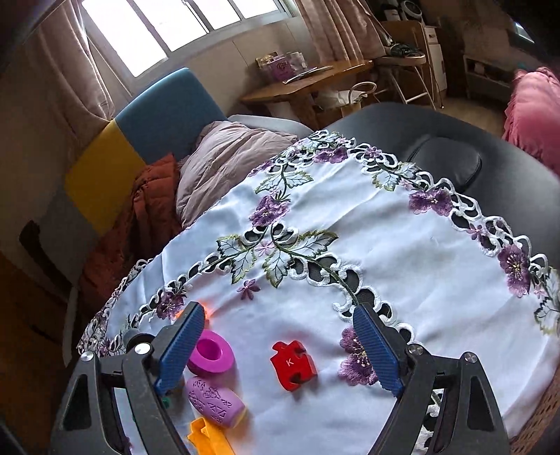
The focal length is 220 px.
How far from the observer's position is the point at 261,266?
0.833 feet

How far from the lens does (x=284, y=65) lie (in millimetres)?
808

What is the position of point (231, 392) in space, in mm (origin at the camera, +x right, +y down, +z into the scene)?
(-44, 139, 164)

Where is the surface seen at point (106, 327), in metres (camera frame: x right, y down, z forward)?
(-0.367, 0.175, 0.325)

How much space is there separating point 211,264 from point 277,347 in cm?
16.3

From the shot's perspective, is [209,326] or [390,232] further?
[209,326]

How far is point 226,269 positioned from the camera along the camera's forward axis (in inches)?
10.80

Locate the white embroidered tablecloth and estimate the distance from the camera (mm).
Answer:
(403,263), 181 mm

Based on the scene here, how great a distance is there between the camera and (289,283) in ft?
0.742

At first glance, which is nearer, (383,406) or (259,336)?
(383,406)

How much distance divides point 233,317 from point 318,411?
0.137 m

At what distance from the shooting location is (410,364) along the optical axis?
0.061 m

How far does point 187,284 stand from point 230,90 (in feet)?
3.522

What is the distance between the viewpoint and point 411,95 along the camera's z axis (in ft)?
3.493

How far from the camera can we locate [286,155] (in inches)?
14.64

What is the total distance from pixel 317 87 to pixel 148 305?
32.02 inches

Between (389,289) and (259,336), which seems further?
(259,336)

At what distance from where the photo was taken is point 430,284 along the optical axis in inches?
6.17
